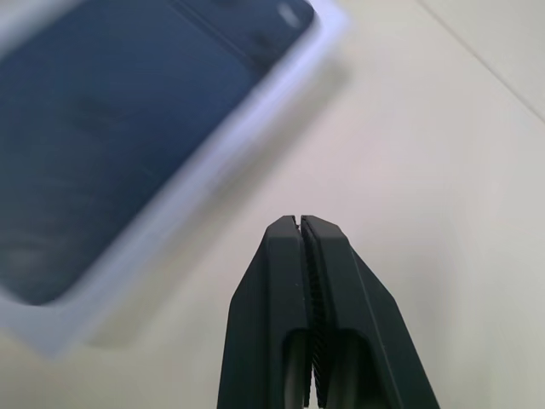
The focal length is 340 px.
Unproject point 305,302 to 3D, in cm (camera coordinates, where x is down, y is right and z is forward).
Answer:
(1.8, 0.7, 6.2)

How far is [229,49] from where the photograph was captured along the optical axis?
0.160 metres

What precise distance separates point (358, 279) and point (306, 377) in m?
0.021

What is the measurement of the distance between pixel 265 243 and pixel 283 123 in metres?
0.102

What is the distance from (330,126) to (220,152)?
0.060 meters

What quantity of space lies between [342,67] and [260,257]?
0.474ft

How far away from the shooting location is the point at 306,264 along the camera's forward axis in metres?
0.074

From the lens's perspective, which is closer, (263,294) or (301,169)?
(263,294)

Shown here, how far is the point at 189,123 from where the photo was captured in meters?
0.148

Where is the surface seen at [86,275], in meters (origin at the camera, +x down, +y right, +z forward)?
(0.025, -0.065, 0.119)

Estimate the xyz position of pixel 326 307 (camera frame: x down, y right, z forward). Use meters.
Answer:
(0.019, 0.011, 0.061)

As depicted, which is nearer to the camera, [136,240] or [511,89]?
[136,240]

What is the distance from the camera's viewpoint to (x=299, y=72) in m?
0.173

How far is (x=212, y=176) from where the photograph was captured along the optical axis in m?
0.148

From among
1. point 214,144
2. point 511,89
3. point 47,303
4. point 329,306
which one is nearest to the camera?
point 329,306

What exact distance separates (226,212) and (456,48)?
0.617ft

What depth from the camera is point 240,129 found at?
157 millimetres

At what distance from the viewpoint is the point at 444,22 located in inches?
8.61

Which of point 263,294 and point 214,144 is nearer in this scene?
point 263,294

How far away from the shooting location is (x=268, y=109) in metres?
0.164

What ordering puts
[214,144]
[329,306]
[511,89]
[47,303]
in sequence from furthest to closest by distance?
[511,89], [214,144], [47,303], [329,306]

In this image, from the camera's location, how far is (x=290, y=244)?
7.4 cm

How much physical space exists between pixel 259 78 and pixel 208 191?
0.063 m
